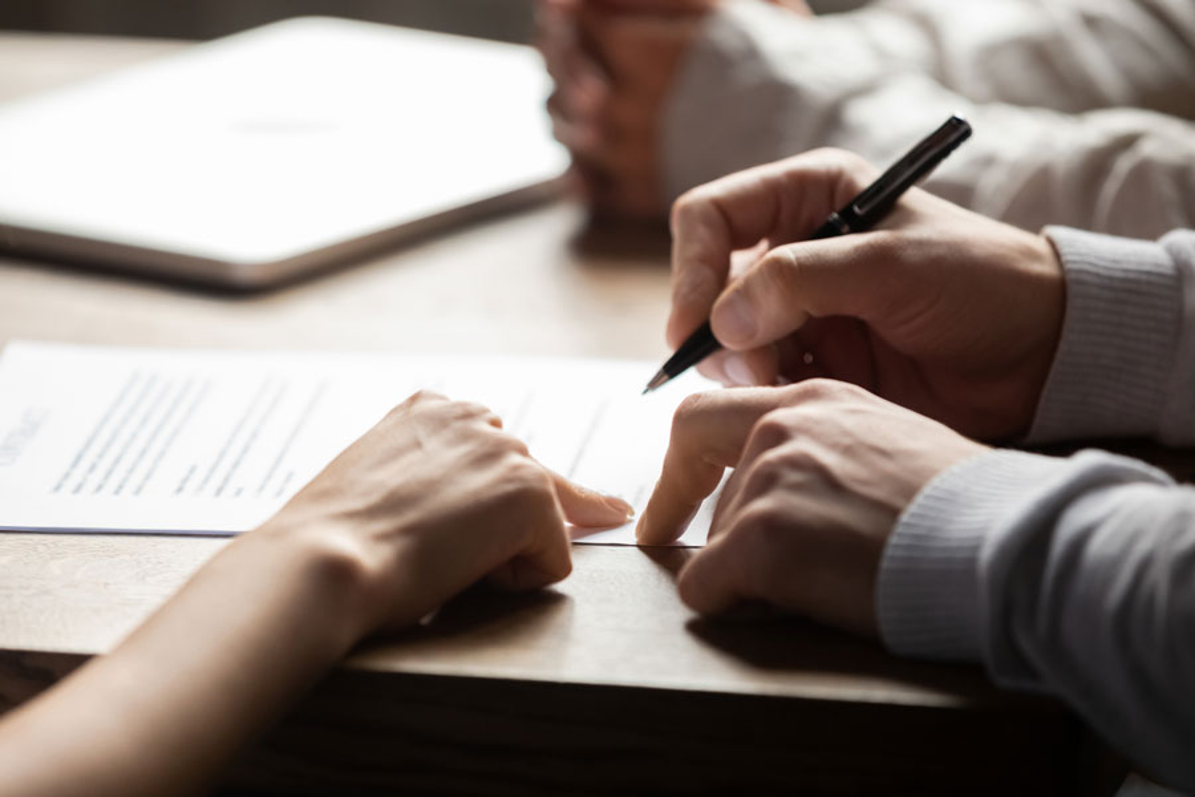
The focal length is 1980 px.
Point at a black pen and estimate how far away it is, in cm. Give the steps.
Location: (842, 225)
Edges: (645, 392), (967, 124)
Size in pixels = √((967 - 645)² + (392 - 124)²) = 419 px
Real size ≈ 13.2 cm
Distance = focal length × real size / size in pixels = 1980 × 13.2 / 419 = 62.4 cm
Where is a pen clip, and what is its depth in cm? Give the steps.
Location: (910, 169)
Edges: (857, 215), (965, 121)
Size in pixels = √((965 - 857)² + (215 - 121)²) = 143 px
Real size ≈ 4.5 cm
Distance = focal length × real size / size in pixels = 1980 × 4.5 / 143 = 62.3 cm
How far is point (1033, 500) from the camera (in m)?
0.486
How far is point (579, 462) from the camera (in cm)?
60.2
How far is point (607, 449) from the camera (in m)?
0.610
